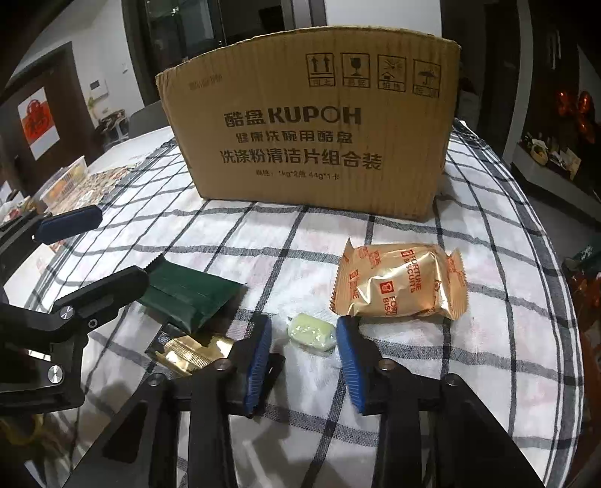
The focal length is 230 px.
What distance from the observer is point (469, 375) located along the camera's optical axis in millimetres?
98

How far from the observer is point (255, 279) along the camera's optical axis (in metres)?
0.161

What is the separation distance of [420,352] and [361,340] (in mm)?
50

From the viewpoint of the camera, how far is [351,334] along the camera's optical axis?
3.94 inches

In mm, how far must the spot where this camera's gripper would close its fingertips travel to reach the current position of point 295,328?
7

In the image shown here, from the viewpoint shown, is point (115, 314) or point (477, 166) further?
point (477, 166)

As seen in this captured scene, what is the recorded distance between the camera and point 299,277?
0.158m

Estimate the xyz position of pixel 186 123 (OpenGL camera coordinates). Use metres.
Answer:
(-0.101, 0.116, -0.156)

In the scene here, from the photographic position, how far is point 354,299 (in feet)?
0.380

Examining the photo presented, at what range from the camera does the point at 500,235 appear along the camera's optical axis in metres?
0.161

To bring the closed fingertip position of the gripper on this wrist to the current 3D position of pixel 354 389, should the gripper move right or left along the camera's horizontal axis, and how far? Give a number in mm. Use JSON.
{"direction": "right", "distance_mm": 18}

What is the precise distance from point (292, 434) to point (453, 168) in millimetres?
322

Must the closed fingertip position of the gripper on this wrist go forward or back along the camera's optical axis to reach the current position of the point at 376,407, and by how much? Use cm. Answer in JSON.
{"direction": "back", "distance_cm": 6.5}

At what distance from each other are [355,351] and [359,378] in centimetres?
1.5

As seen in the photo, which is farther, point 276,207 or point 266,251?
point 276,207

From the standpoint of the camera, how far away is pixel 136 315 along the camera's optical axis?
0.148m

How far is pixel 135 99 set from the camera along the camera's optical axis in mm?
1227

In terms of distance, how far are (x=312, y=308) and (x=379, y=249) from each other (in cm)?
5.5

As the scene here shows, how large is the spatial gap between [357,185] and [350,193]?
0.035ft

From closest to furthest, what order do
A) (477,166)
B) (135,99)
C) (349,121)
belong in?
(349,121) < (477,166) < (135,99)

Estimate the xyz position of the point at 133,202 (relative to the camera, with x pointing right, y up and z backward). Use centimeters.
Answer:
(-25.7, 8.4, -27.1)

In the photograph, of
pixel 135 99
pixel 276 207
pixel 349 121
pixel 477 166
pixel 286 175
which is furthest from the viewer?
pixel 135 99

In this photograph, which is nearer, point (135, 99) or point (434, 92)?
point (434, 92)

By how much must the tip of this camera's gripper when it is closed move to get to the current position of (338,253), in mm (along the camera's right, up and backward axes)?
(24, 40, -39)

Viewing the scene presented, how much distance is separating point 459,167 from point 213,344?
332 millimetres

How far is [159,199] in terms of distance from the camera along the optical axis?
258 millimetres

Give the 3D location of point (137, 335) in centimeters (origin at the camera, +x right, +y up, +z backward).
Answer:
(-12.8, -5.9, -13.7)
